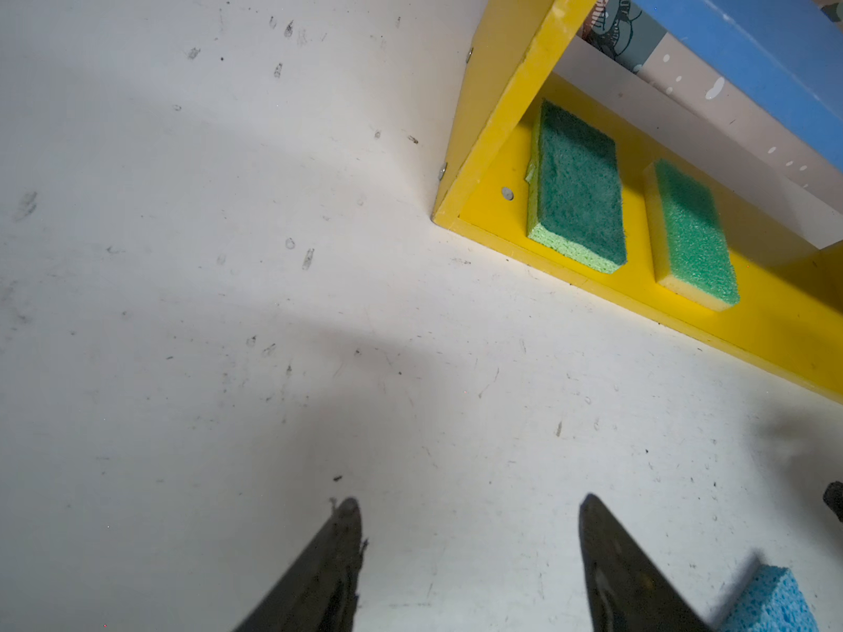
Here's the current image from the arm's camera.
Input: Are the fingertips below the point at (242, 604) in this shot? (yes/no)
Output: no
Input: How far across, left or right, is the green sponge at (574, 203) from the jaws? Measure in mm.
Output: right: 69
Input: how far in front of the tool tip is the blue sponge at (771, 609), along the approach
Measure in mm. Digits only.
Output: 45
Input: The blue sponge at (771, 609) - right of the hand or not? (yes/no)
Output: yes
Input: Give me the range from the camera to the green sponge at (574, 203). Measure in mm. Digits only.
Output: 232
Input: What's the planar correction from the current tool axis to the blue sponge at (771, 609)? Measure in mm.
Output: right: 171 and down: 144
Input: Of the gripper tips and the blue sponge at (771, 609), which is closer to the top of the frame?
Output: the gripper tips
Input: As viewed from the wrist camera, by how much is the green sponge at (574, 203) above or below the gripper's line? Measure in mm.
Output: up: 41
